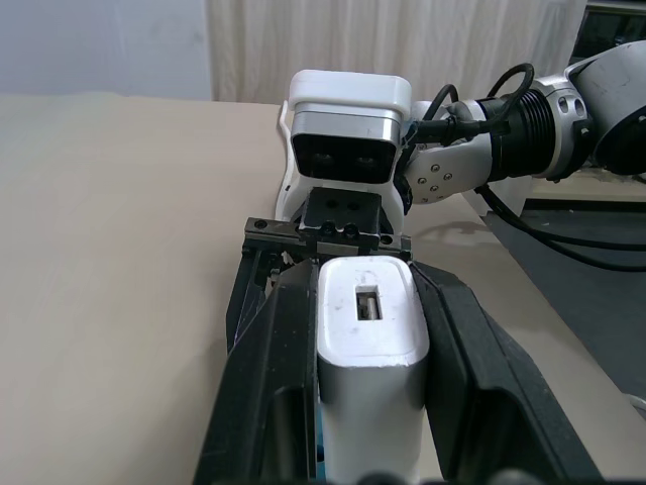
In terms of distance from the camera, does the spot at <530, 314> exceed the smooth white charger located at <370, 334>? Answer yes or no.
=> Yes
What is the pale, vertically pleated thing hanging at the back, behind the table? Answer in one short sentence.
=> It looks like a curtain.
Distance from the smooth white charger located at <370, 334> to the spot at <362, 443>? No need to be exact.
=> 25 mm
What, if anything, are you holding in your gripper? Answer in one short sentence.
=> I'm holding a white block with rounded corners and a small rectangular port, which looks like a charger.
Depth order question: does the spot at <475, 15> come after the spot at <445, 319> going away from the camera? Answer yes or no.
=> Yes
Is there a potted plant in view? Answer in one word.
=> No
